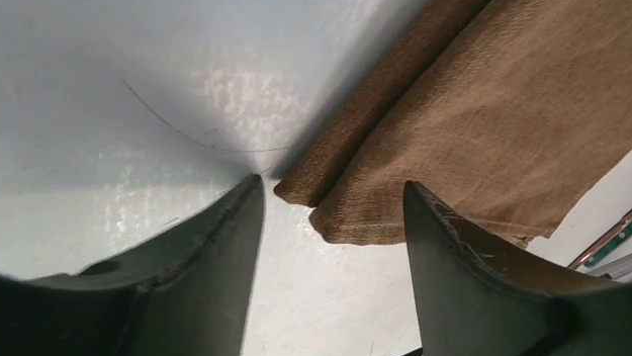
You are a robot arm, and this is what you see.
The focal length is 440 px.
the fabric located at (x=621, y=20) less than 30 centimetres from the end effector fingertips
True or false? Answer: True
